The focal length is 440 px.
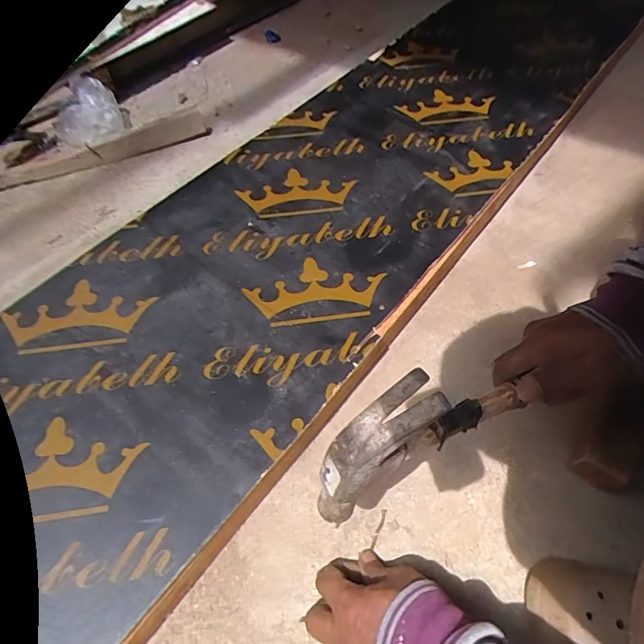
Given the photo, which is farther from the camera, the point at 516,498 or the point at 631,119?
the point at 631,119

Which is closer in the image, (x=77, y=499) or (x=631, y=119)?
(x=77, y=499)

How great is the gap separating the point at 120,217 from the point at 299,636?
61.5 cm

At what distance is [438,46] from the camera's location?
2.923 feet

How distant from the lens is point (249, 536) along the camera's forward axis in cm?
41.9

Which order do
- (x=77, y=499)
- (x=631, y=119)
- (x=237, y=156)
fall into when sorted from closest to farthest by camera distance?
1. (x=77, y=499)
2. (x=237, y=156)
3. (x=631, y=119)

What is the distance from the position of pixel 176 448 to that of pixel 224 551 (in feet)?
0.350

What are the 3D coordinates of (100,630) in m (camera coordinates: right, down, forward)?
(-0.174, 0.241, 0.341)

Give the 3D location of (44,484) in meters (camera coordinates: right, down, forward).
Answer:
(-0.255, 0.150, 0.401)

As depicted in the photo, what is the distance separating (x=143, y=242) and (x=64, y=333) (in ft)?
0.498

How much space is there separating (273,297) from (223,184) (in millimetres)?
225

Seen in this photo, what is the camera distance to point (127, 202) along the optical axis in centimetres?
71.6

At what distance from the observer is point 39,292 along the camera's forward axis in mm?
528

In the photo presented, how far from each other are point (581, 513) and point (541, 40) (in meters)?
0.939

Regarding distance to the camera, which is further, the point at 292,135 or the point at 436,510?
the point at 292,135

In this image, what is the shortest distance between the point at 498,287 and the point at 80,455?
0.532 m

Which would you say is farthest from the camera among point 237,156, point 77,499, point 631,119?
point 631,119

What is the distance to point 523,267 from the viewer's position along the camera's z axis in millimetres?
611

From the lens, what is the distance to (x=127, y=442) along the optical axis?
0.425 metres

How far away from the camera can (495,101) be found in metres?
0.755

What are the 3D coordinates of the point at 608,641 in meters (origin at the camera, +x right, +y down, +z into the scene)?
(0.218, 0.244, 0.332)

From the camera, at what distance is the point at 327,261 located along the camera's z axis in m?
0.550

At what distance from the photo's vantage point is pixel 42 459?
41.6 cm
